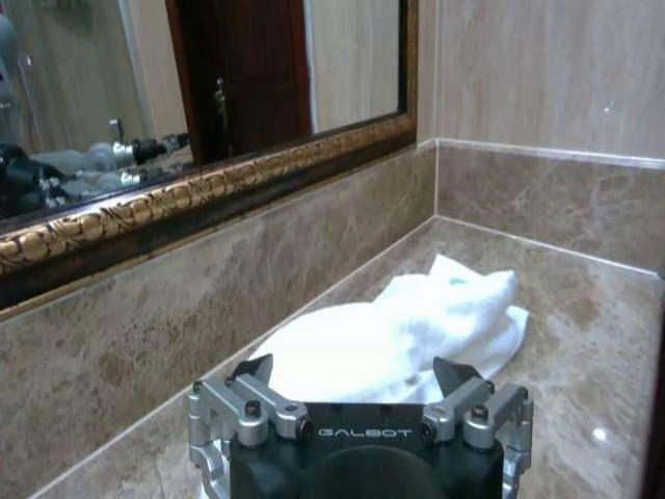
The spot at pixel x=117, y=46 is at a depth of 1.61 m.
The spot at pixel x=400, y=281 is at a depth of 0.52 m.
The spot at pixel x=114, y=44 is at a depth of 1.63 m.
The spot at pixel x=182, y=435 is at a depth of 0.34 m.
